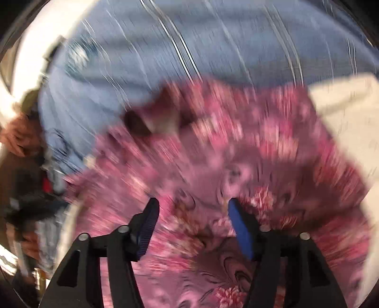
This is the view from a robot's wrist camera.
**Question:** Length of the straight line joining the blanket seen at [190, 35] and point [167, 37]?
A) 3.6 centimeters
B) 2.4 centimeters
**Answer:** A

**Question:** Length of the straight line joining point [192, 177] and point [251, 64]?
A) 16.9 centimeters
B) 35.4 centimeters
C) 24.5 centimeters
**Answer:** A

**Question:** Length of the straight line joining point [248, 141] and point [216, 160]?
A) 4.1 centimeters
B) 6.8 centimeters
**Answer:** A

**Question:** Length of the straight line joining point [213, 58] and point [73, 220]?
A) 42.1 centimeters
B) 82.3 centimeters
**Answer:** A

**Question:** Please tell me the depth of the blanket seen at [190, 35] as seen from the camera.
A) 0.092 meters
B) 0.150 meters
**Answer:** B

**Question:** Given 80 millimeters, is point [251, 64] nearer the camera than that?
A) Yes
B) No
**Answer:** B

